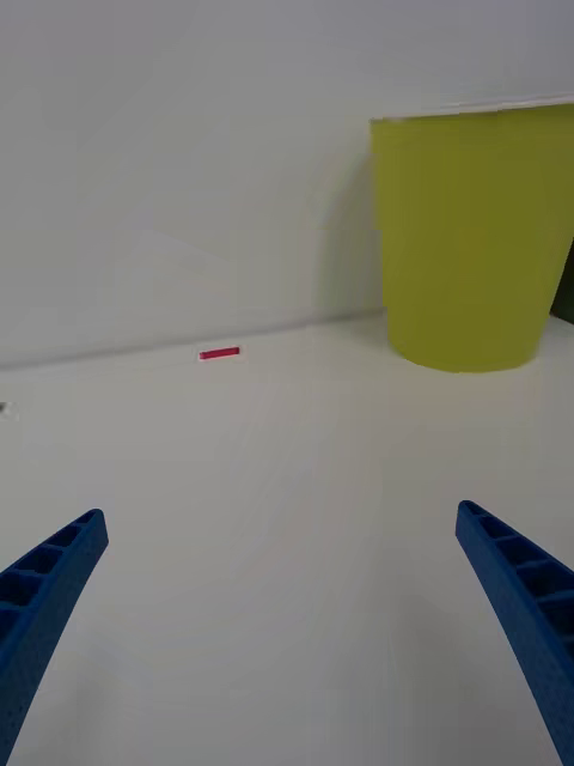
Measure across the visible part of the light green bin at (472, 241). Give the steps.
True span: about 22.8 cm
Edges: (471, 112), (486, 371)
Span in pixels = sqrt((486 - 471)^2 + (371 - 112)^2) = 259 px
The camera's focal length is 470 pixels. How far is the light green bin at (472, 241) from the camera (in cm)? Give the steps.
Depth = focal length * true span / span in pixels = 470 * 22.8 / 259 = 41.4 cm
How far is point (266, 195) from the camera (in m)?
0.504
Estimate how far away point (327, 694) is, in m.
0.218
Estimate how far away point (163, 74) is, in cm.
43.4
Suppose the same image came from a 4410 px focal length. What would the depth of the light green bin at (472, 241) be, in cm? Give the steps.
Depth = focal length * true span / span in pixels = 4410 * 22.8 / 259 = 388.2 cm
